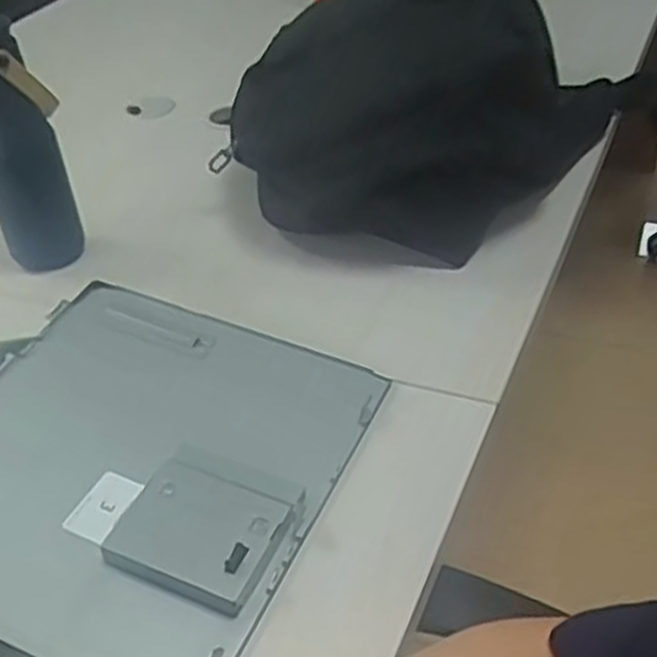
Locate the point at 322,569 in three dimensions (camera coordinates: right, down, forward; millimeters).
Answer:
(-3, 150, 521)

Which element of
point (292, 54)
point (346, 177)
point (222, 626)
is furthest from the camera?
point (292, 54)

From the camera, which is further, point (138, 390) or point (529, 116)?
point (529, 116)

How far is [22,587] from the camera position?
1.619 feet

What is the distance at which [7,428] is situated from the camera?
1.978 ft

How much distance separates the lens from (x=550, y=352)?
1.797 meters

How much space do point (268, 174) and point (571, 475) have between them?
3.225ft

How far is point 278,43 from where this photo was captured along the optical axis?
85.8 cm

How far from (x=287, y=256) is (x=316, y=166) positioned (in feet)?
0.284

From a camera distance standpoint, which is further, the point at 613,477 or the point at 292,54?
the point at 613,477

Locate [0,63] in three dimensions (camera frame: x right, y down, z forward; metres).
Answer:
(-0.265, -0.214, 0.685)

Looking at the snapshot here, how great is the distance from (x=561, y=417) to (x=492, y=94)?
99.2 cm

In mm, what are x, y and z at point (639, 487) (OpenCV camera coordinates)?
(561, 288, 1527)

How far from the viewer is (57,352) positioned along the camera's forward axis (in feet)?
2.142

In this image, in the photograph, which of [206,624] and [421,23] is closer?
[206,624]

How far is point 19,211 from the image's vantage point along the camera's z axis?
773mm

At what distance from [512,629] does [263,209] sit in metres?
0.484

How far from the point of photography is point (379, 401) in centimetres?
61.2

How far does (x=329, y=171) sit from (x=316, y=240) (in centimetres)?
6.6

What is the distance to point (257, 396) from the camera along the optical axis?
0.629 m

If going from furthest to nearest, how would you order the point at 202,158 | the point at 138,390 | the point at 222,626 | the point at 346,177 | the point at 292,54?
the point at 202,158, the point at 292,54, the point at 346,177, the point at 138,390, the point at 222,626

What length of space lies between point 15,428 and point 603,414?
1292 mm

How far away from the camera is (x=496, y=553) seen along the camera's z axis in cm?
143.4
